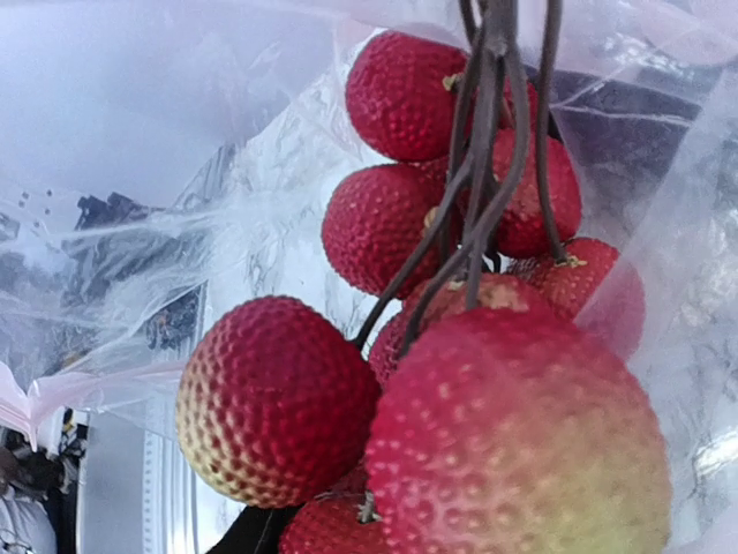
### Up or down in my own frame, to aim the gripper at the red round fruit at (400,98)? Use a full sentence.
In the gripper frame, the vertical direction toward the red round fruit at (400,98) is up.

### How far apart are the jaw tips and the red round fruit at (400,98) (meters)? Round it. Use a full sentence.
The gap between the jaw tips and the red round fruit at (400,98) is about 0.09 m.

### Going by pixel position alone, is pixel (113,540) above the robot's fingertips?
No.

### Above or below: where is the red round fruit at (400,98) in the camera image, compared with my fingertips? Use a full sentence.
The red round fruit at (400,98) appears above the fingertips in the camera image.

